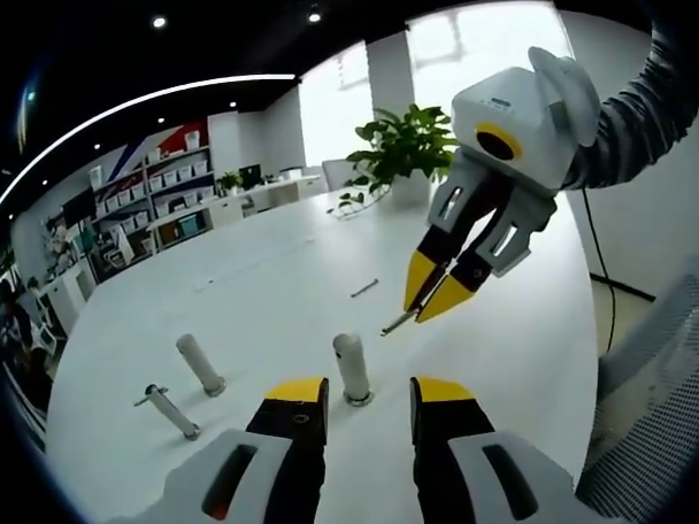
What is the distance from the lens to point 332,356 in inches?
8.98

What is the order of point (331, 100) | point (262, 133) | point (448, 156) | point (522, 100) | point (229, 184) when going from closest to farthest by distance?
point (522, 100)
point (448, 156)
point (229, 184)
point (331, 100)
point (262, 133)

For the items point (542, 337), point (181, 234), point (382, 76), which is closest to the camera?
point (542, 337)

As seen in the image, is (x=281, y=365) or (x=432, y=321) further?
(x=432, y=321)

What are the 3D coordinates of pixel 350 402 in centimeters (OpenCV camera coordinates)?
(-0.1, 11.4, 17.4)

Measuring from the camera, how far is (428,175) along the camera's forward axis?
663 mm

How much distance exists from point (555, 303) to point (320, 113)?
439.4cm

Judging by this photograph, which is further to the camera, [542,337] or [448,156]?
[448,156]

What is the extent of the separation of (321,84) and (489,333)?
14.824 feet

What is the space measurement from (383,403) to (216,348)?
0.207 metres

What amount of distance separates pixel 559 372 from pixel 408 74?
9.974ft

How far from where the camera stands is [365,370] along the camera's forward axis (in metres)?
0.167

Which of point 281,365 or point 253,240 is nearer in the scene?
point 281,365

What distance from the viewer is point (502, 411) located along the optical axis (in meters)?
0.135

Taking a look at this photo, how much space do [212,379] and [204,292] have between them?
0.259m

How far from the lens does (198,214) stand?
3976 millimetres

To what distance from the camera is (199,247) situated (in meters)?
0.705

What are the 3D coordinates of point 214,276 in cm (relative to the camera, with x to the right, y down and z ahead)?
(-28.7, 2.8, 45.9)

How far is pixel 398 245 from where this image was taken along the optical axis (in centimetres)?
47.5

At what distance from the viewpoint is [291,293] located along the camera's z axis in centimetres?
35.5

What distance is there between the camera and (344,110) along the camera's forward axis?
3241 mm

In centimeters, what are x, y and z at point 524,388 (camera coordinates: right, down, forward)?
(14.9, 10.8, 14.7)

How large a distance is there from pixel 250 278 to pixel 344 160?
1439mm
